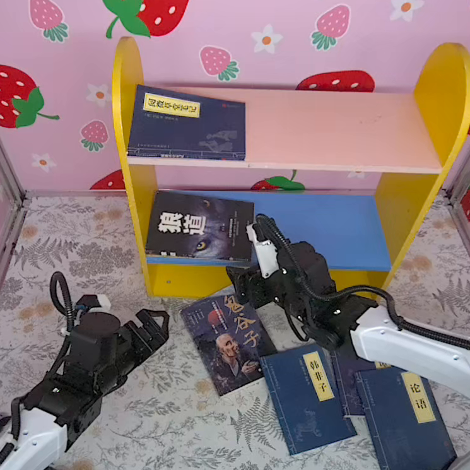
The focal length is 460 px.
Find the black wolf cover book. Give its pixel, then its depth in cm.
(180, 226), 94.1 cm
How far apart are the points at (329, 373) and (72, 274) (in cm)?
61.2
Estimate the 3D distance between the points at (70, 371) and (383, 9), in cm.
88.3
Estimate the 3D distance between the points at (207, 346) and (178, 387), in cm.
9.9
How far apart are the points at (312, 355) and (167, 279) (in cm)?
35.9
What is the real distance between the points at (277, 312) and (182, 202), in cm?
31.9
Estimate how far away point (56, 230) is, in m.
1.170
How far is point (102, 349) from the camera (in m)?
0.640
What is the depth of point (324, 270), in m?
0.656
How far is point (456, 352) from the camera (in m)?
0.509
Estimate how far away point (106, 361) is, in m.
0.652
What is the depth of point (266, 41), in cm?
96.9
